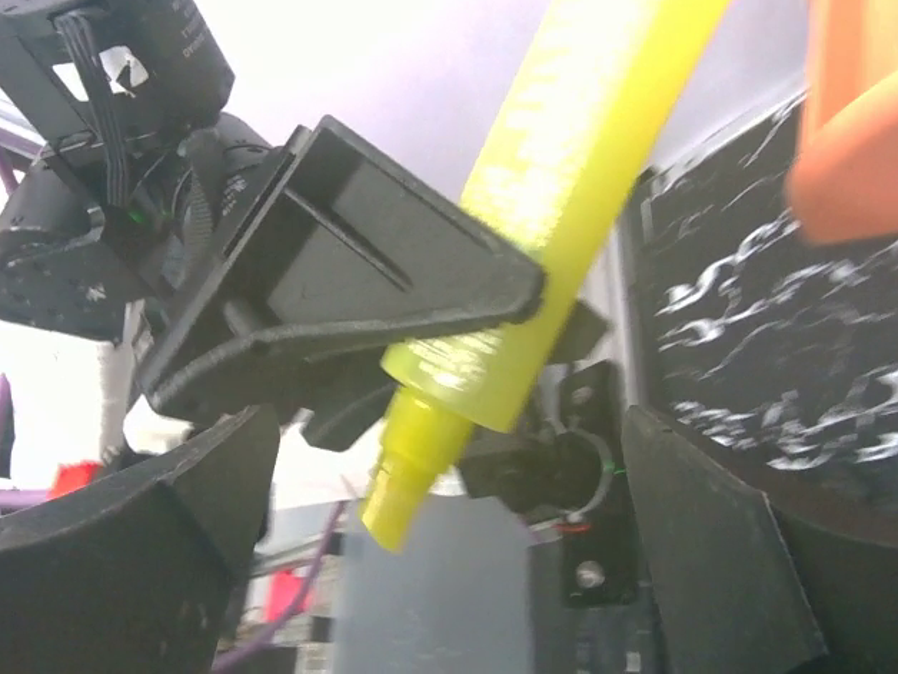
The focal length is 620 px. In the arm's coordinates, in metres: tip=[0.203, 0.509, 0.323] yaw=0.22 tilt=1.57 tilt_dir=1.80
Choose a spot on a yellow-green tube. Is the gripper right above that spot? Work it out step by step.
Yellow-green tube: at (619, 43)
Spot straight below the gripper: (487, 431)
Offset right in the picture ≈ 0.071 m
Offset up in the picture ≈ 0.070 m
Picture right, in the arm's axes = (cos(yaw), sin(yaw)) = (cos(0.22), sin(0.22)) = (0.976, 0.218)
Picture up, in the arm's axes = (-sin(yaw), cos(yaw)) = (-0.218, 0.976)
Move = offset right * picture right + offset up * picture up = 0.071 * (0.976, 0.218) + 0.070 * (-0.218, 0.976) = (0.054, 0.084) m
Goal = tip + move = (0.203, 0.509) + (0.054, 0.084) = (0.257, 0.593) m
Distance to move = sqrt(0.054^2 + 0.084^2) = 0.100 m
Lined up (within 0.02 m)? 0.100 >= 0.02, so no
